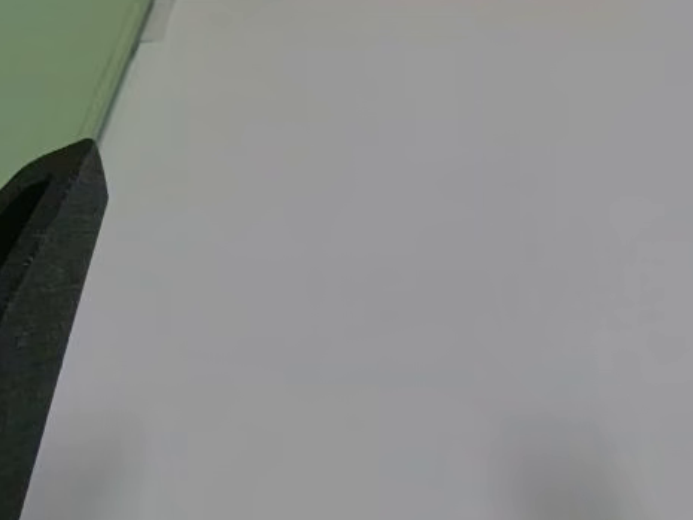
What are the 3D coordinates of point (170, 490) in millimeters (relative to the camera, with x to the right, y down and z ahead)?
(-38, 50, 213)

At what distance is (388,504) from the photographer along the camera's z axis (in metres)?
0.209

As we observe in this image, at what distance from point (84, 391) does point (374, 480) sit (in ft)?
0.238

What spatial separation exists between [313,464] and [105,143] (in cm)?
13.3

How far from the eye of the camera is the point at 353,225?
269 mm

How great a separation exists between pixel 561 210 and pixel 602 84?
6.5cm

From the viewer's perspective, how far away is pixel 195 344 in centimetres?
24.1

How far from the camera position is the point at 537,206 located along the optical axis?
0.895ft

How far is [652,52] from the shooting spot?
12.80 inches

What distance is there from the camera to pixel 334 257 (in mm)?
260

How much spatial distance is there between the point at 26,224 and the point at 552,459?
14.5 cm

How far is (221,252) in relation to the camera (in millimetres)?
263

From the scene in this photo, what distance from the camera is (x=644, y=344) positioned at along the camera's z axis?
0.237 m

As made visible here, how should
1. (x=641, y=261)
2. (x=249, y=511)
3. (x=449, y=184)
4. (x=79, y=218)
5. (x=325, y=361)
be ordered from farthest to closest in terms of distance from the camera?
(x=449, y=184), (x=641, y=261), (x=325, y=361), (x=249, y=511), (x=79, y=218)

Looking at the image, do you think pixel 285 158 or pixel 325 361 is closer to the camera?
pixel 325 361

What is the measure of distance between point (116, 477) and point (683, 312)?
0.142 meters

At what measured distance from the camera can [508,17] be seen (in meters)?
0.344

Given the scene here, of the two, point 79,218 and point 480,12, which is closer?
point 79,218

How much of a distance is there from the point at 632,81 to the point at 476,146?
0.064 m

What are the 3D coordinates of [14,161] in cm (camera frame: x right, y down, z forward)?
(-9.8, -2.9, 28.8)

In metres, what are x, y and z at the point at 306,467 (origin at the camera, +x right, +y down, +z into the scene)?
(-0.009, 0.045, 0.216)

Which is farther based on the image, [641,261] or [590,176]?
[590,176]

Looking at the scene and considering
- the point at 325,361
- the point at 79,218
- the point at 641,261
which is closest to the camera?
the point at 79,218
